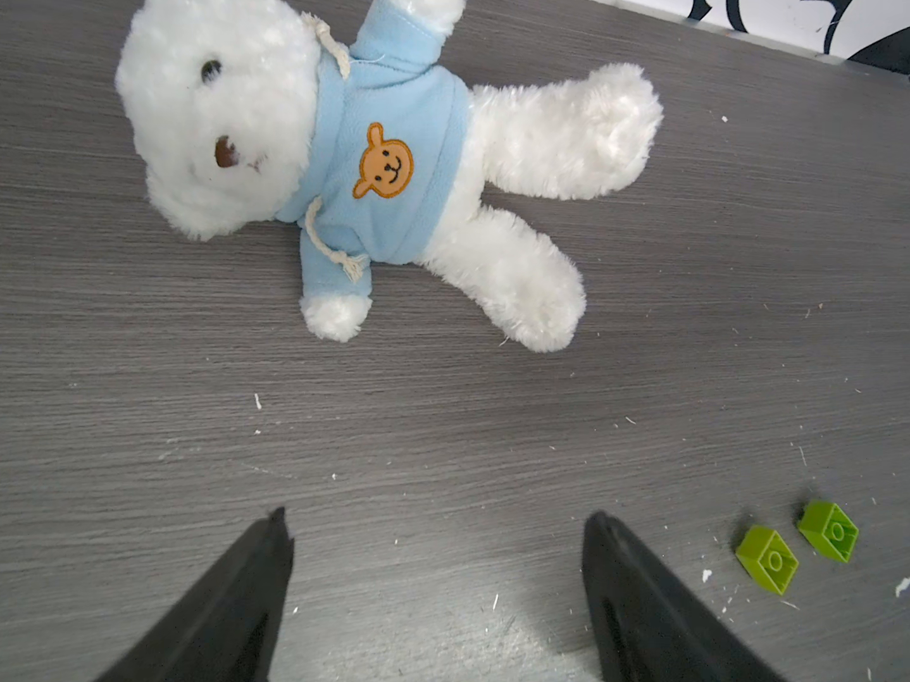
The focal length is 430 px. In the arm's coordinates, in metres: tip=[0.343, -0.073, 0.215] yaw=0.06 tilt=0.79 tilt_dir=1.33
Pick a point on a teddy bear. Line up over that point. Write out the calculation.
Teddy bear: pixel (375, 155)
Spot straight below the gripper: (343, 471)
Gap right in the picture ≈ 0.002 m
Gap up in the picture ≈ 0.163 m
Picture right, in the arm's axes = (cos(yaw), sin(yaw)) = (cos(0.06), sin(0.06)) = (0.998, 0.060)
Picture up, in the arm's axes = (-sin(yaw), cos(yaw)) = (-0.060, 0.998)
Move = gap right × picture right + gap up × picture up = 0.002 × (0.998, 0.060) + 0.163 × (-0.060, 0.998) = (-0.008, 0.163) m
New position = tip + move = (0.343, -0.073) + (-0.008, 0.163) = (0.335, 0.090) m
Length of the move = √((-0.008)² + 0.163²) = 0.163 m
Lined up before moving (within 0.02 m)? 0.163 ≥ 0.02, so no
